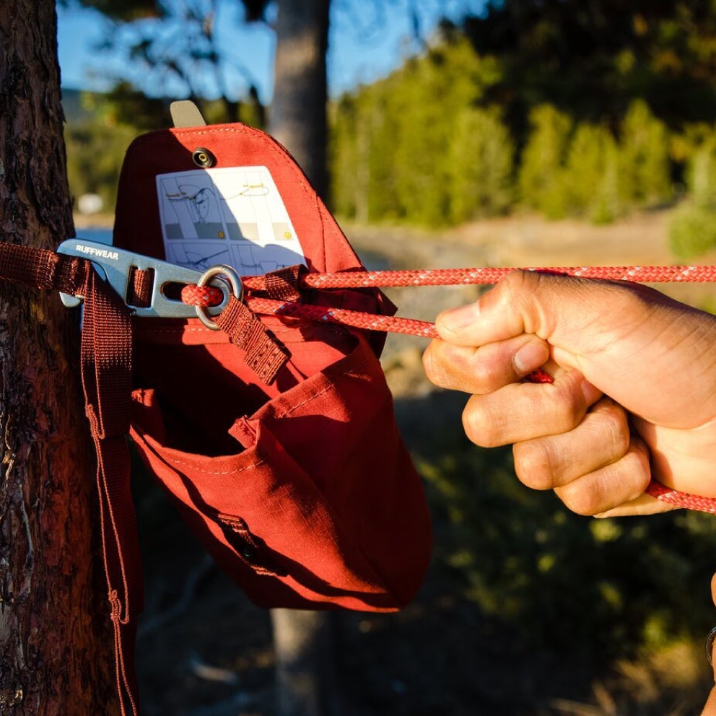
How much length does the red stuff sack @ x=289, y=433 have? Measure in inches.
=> About 10.9 inches, I think.
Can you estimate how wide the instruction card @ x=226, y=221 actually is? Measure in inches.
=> 2.3 inches, roughly.
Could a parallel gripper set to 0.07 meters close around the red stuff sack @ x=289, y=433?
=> No.
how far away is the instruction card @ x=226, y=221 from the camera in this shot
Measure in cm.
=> Estimated at 50.0 centimeters.
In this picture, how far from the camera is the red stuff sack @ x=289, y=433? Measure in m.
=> Its depth is about 0.458 meters.
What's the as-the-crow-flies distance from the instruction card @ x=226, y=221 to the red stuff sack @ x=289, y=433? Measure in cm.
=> Around 13.0 centimeters, point to point.
